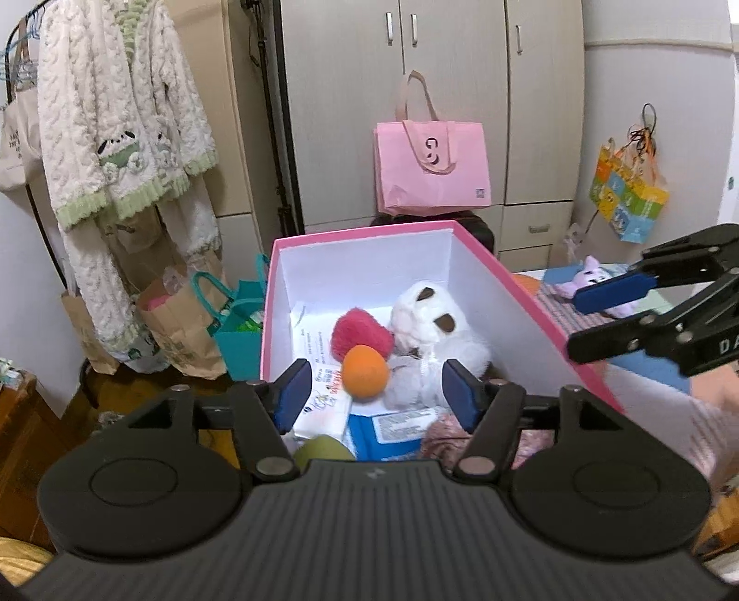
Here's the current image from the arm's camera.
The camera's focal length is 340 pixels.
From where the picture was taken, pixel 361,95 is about 88.8cm away.
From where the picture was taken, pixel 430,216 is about 98.8cm away.
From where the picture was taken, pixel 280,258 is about 36.7cm away.
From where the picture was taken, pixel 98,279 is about 61.0cm away.
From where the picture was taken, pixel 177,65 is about 70.2cm away.
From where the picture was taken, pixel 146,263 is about 111.5cm away.
